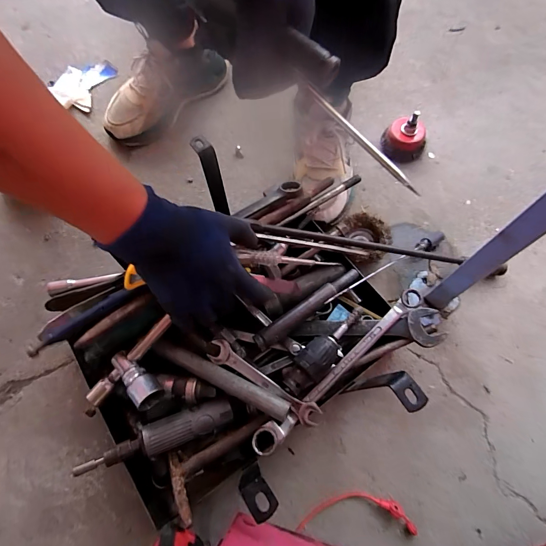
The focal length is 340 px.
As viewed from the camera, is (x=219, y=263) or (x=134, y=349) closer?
(x=219, y=263)

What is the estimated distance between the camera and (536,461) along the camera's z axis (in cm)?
36.9

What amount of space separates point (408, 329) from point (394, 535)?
0.211 m

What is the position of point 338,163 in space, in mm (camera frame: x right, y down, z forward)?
(97, -162, 500)

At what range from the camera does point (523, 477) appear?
36.2 cm

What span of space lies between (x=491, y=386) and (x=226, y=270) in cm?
34.6

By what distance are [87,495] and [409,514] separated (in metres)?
0.353

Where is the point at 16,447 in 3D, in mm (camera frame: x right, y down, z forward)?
(-306, 208, 402)

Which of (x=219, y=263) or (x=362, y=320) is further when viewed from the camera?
(x=362, y=320)

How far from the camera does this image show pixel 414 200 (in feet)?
1.771

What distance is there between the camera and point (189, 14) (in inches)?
19.99

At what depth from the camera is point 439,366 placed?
424mm

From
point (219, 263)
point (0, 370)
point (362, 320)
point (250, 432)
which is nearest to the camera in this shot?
point (219, 263)

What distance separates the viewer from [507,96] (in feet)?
2.001

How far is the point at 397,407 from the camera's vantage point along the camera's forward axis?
1.340 feet

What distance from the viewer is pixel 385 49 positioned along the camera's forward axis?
405mm

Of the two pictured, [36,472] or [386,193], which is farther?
[386,193]

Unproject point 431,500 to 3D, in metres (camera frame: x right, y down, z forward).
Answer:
(0.169, 0.243, 0.361)

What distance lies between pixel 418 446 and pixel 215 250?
0.319 meters

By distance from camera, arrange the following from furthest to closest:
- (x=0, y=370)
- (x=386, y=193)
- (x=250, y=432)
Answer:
(x=386, y=193), (x=0, y=370), (x=250, y=432)

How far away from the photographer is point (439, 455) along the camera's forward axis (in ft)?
1.241

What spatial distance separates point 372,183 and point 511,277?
0.242 m

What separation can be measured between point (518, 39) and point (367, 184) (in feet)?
1.520
